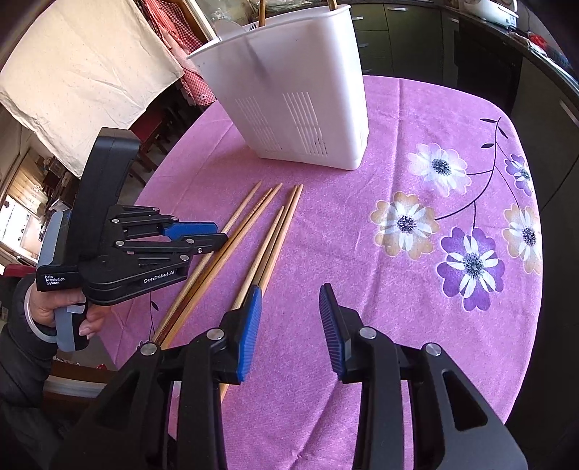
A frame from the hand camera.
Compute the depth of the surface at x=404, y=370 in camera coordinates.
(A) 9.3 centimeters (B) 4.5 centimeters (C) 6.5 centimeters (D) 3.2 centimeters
C
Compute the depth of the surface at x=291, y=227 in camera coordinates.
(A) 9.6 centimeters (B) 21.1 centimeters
B
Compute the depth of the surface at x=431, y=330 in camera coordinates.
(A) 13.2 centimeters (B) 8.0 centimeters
A
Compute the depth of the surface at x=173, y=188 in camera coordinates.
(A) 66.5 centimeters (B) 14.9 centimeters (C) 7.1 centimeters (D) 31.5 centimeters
D
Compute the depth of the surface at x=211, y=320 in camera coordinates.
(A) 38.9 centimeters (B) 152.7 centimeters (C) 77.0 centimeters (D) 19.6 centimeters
D
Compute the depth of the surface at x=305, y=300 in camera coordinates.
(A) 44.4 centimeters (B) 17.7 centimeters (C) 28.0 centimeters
B
